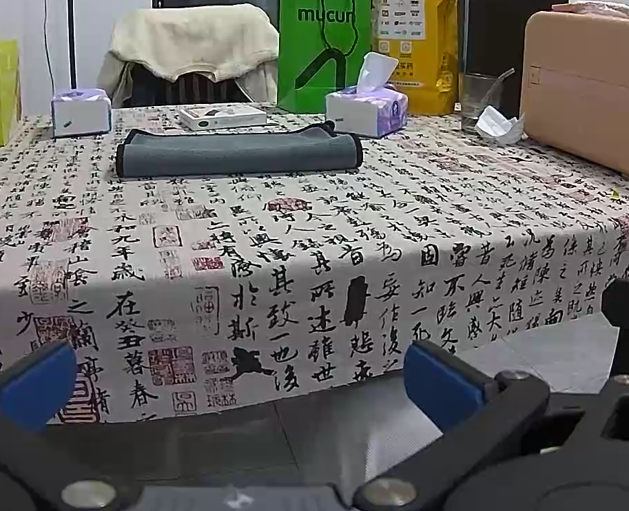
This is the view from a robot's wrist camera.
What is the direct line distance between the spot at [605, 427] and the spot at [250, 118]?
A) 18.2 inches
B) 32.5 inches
B
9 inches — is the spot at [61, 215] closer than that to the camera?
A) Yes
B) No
B
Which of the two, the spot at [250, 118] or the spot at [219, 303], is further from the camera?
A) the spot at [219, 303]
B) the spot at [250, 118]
B
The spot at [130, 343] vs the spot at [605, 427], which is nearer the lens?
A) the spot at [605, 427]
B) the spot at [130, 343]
A
